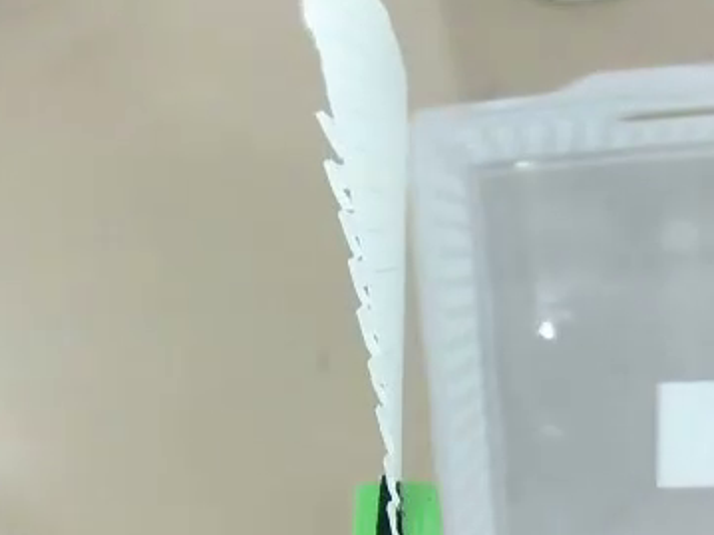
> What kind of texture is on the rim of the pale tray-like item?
Ribbed, with raised ridges
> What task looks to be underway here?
Unclear from this frame
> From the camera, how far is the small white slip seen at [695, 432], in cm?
about 29.8 cm
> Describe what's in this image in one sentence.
A long white serrated strip runs down a tan surface to a bright green piece at the bottom, with a pale ribbed-edge tray or lid on the right.
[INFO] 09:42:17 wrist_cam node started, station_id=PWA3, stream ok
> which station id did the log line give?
The log gives the station id as PWA3.
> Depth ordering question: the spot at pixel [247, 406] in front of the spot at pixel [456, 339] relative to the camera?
no
